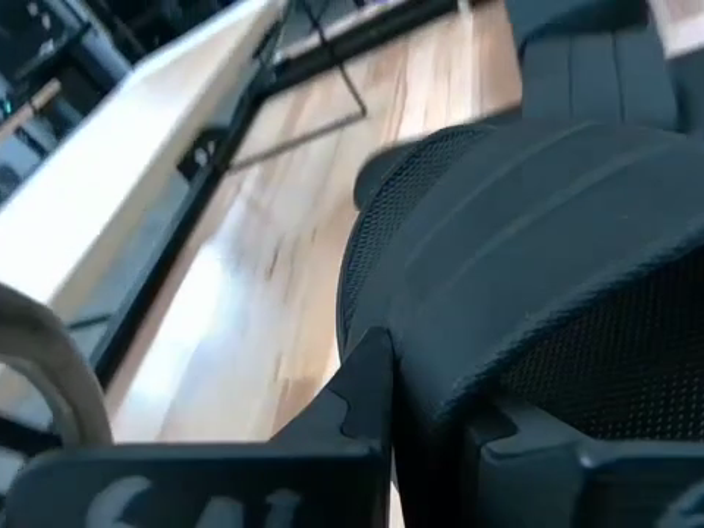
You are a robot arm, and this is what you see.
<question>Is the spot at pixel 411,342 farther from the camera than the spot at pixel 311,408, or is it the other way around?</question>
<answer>spot at pixel 411,342</answer>
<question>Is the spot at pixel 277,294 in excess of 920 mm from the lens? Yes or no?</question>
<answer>No</answer>
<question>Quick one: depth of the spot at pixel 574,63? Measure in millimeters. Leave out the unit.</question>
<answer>269</answer>
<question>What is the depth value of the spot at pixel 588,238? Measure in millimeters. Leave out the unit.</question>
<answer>74</answer>
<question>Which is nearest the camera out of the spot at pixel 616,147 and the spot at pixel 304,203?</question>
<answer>spot at pixel 616,147</answer>
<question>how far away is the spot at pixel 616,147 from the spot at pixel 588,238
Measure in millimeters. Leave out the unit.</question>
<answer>25</answer>
